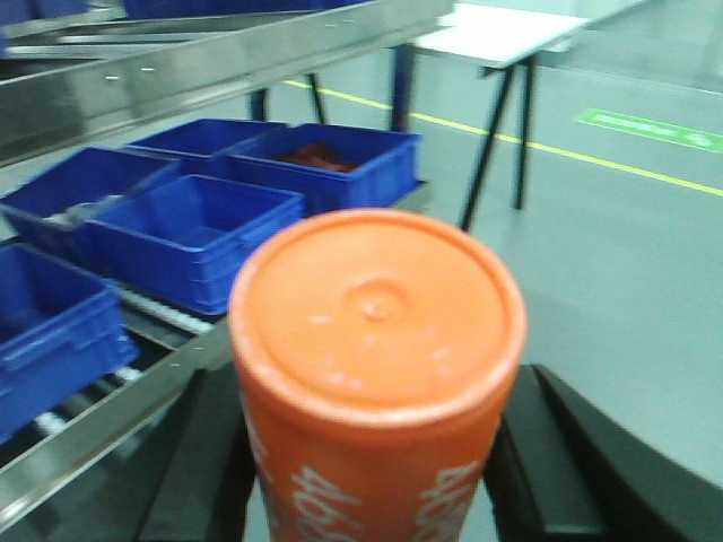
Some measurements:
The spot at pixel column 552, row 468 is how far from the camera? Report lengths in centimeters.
8.7cm
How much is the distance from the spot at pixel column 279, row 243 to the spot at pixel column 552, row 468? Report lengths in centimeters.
5.7cm
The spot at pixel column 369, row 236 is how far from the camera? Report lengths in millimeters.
100mm
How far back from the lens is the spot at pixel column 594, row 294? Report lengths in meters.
1.854m
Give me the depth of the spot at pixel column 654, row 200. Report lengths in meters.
2.383m
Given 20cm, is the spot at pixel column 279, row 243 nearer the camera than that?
Yes
